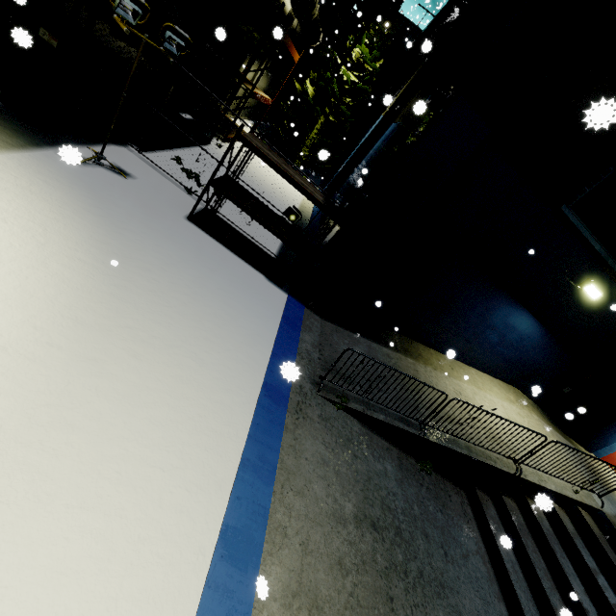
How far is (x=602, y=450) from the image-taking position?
1008 centimetres

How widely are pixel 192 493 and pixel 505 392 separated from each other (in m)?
8.99

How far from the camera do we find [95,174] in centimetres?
562

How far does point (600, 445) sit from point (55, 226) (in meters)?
14.8

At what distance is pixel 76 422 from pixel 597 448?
44.8 ft

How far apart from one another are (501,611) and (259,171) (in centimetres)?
1463

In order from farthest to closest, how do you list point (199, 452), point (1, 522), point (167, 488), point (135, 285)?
1. point (135, 285)
2. point (199, 452)
3. point (167, 488)
4. point (1, 522)

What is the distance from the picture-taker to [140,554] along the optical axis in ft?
8.20

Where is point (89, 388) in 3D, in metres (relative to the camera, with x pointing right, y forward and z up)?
(-2.20, 3.10, -0.81)

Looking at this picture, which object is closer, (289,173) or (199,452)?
(199,452)

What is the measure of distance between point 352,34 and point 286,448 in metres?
23.6

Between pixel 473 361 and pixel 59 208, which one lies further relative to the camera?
pixel 473 361

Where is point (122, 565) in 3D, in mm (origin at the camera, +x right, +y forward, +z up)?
(-1439, 2393, -2000)

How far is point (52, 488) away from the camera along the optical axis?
2.43 metres

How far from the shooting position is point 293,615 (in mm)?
2887

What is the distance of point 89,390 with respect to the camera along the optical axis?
10.1ft

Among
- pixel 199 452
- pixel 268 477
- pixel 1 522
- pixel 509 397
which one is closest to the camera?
pixel 1 522

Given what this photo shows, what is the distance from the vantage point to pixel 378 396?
6.10 metres

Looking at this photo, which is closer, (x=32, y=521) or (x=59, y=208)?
(x=32, y=521)

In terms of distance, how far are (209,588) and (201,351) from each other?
2.57m

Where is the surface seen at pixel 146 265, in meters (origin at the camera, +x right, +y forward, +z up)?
(-2.54, 4.85, 0.67)

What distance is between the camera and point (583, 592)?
520cm

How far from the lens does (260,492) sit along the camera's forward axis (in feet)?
11.5
